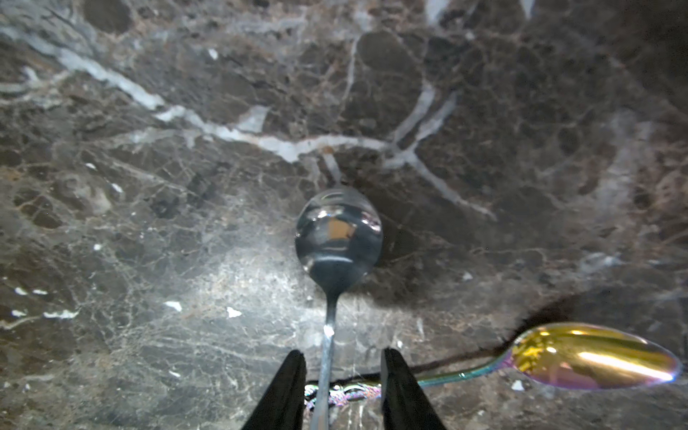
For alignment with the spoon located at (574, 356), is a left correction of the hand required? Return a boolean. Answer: False
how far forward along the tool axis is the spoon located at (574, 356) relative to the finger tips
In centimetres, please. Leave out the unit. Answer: 0.8
